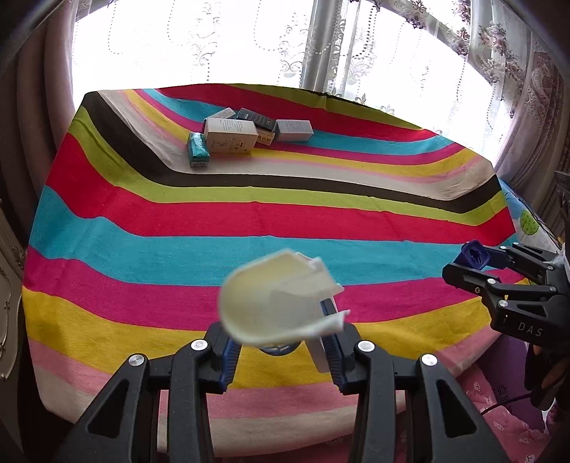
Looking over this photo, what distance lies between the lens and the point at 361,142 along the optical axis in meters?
0.503

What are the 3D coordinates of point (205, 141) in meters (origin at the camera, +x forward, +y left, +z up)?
(0.346, 0.136, 0.185)

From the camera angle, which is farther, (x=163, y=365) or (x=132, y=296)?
(x=132, y=296)

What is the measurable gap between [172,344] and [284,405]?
91 mm

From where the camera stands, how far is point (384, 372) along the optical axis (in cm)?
6.1

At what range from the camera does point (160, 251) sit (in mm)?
197

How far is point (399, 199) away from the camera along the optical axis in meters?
0.354

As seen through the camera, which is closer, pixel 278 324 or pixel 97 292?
pixel 278 324

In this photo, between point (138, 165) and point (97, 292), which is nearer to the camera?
point (97, 292)

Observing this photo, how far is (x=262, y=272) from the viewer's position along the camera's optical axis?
9.5 centimetres

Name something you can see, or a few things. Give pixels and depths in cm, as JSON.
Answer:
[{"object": "white scoop", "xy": [278, 302], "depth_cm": 9.1}]

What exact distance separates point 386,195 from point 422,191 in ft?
0.466

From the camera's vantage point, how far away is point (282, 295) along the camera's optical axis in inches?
3.64

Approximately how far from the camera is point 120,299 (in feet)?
0.494

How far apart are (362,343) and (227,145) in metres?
0.389

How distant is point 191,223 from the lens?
23.6 centimetres

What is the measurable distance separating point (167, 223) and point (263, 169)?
0.190 metres

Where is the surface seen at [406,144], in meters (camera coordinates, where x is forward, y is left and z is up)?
(0.507, -0.355, 0.287)
